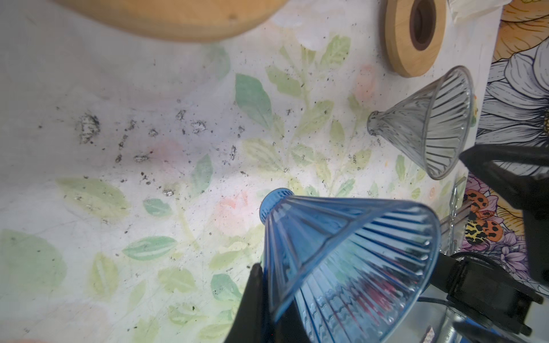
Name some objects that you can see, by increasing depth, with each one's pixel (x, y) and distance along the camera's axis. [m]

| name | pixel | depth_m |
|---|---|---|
| round wooden object | [196, 20] | 0.146 |
| round wooden object | [415, 29] | 0.251 |

